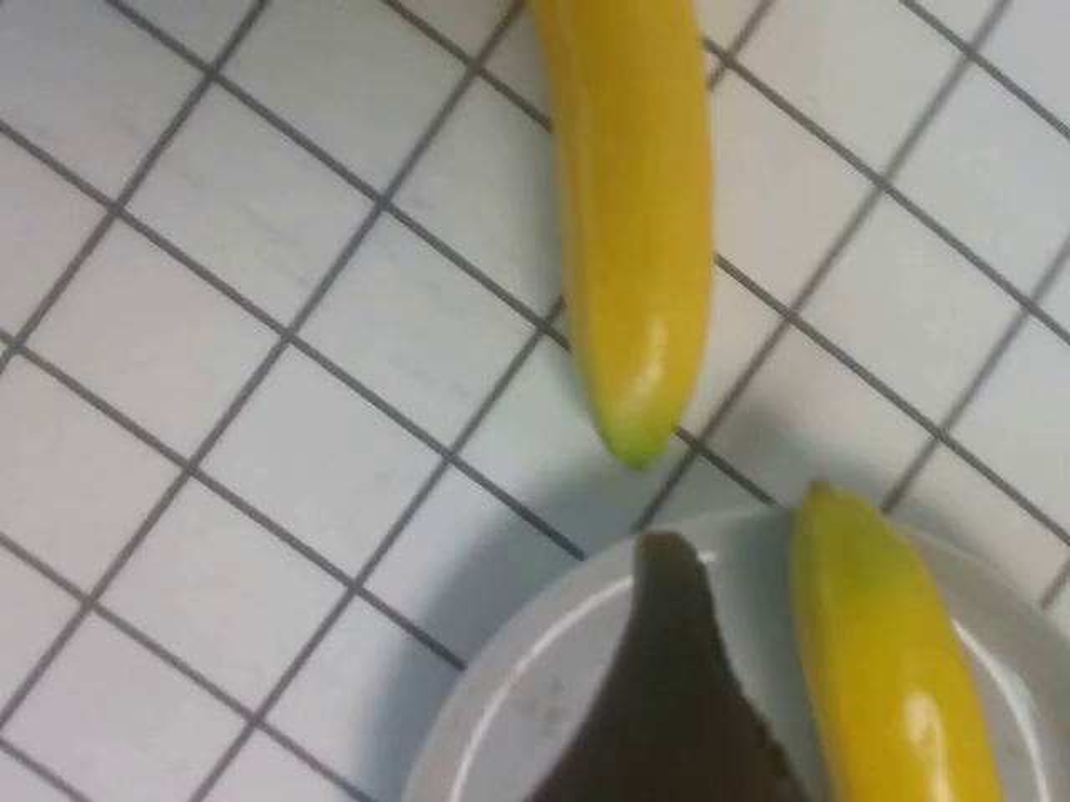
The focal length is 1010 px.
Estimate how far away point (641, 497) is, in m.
0.255
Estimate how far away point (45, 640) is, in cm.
24.6
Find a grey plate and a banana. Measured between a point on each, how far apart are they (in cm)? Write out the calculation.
Grey plate: at (510, 717), depth ~ 25.1 cm
Banana: at (622, 57), depth ~ 21.9 cm
Offset across the image ~ 15.3 cm
Depth offset = 25.1 - 21.9 = 3.2 cm
Distance = sqrt(offset across the image**2 + depth offset**2) = sqrt(15.3**2 + 3.2**2) = 15.6 cm
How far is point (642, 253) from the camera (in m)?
0.220
